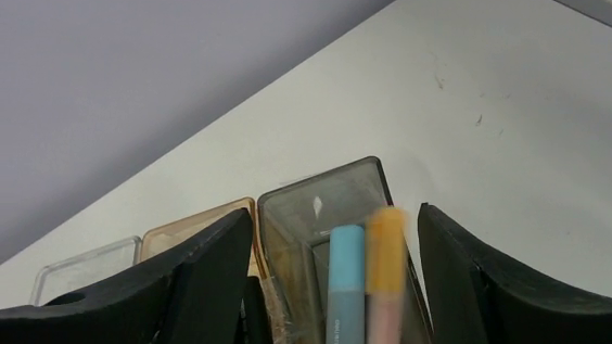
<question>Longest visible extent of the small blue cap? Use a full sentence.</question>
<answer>Physically, the small blue cap is about 41mm in length.</answer>
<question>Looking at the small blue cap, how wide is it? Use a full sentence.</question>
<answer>A grasp on the small blue cap requires a jaw opening of about 21mm.</answer>
